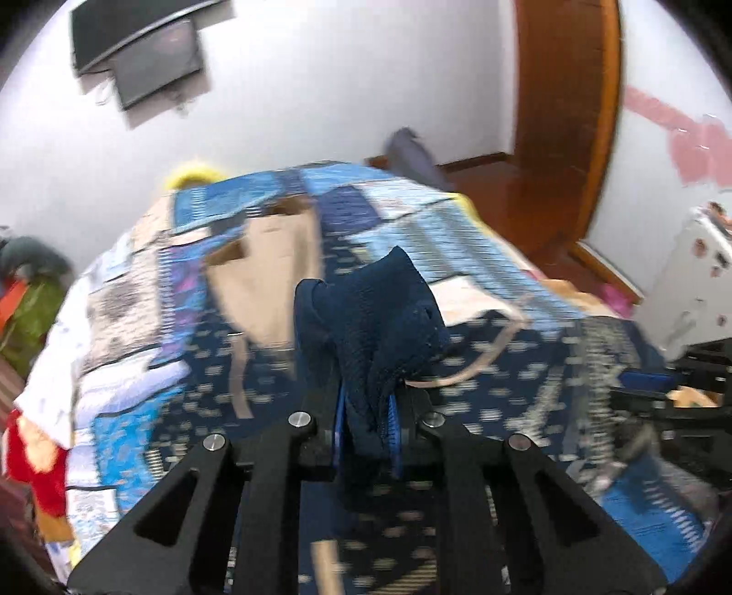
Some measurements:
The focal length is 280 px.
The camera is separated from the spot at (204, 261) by 363 millimetres.
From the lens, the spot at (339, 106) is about 1190 millimetres away.
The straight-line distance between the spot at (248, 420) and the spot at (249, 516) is 235 millimetres.
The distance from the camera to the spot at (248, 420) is 241 millimetres.
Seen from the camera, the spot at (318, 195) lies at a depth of 506 millimetres.
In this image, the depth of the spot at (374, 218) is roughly 438 millimetres.
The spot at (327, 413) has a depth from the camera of 78 millimetres.
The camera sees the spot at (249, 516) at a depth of 40 millimetres.
